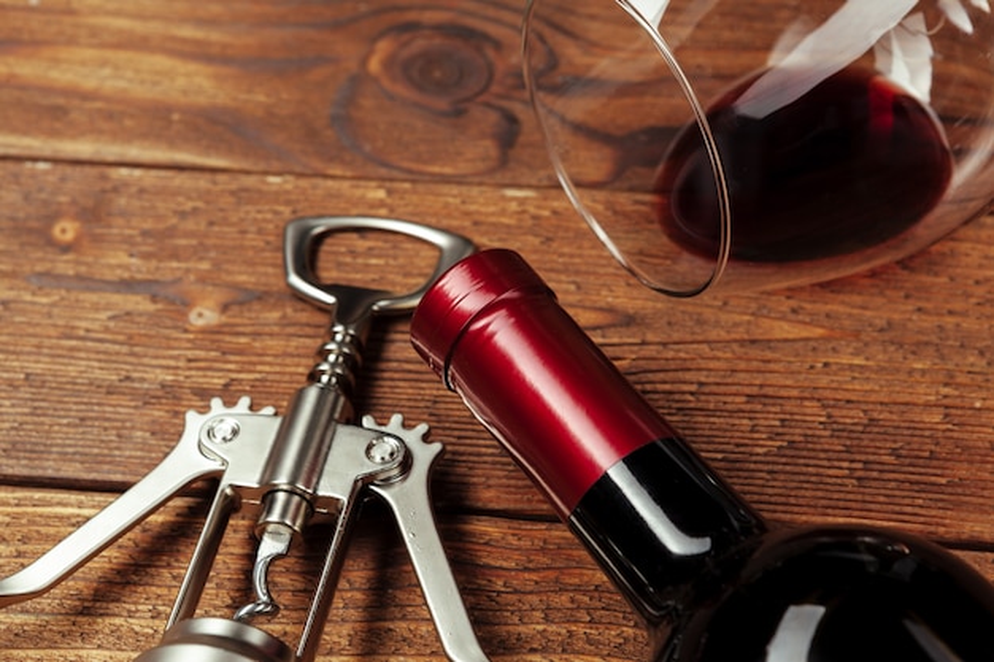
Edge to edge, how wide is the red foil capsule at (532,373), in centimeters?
2.9
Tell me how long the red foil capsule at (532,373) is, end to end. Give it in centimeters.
5.6
